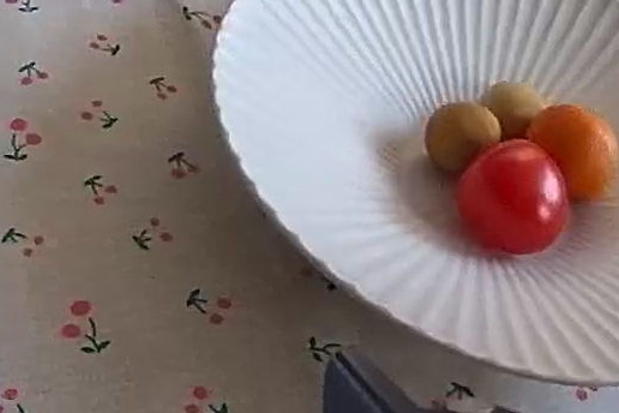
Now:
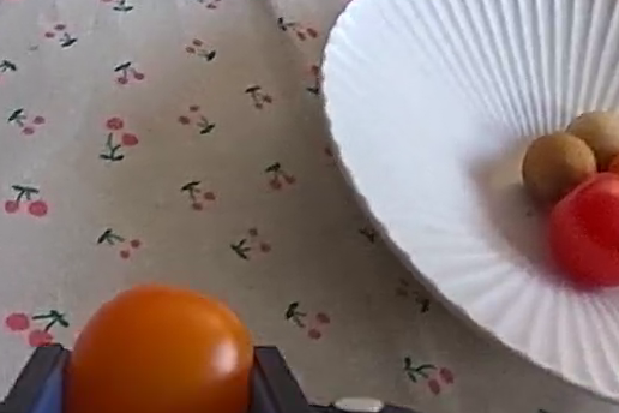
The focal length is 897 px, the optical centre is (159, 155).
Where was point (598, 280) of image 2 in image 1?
[510, 249]
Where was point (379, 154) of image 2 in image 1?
[274, 137]
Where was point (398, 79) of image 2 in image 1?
[298, 61]
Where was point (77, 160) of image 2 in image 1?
out of view
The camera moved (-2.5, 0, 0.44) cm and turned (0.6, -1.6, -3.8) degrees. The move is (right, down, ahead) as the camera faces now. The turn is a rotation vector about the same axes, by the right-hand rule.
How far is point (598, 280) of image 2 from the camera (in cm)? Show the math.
In image 1: (510, 249)
Lens distortion: too large to triangulate
Depth: about 27.4 cm
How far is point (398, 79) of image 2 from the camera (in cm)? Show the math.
In image 1: (298, 61)
Lens distortion: too large to triangulate
Depth: about 31.2 cm
